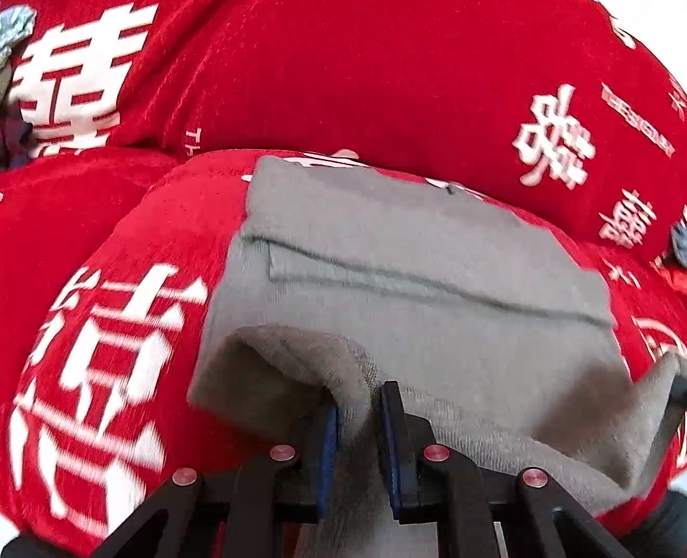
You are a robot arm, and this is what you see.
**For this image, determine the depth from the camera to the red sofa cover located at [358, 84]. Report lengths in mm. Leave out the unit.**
385

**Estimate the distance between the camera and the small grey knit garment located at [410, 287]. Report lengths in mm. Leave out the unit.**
251

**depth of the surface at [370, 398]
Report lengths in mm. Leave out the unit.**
110

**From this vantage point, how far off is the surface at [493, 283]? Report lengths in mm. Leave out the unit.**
270

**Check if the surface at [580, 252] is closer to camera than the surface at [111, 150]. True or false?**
false

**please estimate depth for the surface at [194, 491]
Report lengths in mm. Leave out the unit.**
58

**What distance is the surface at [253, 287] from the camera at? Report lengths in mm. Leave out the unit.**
214

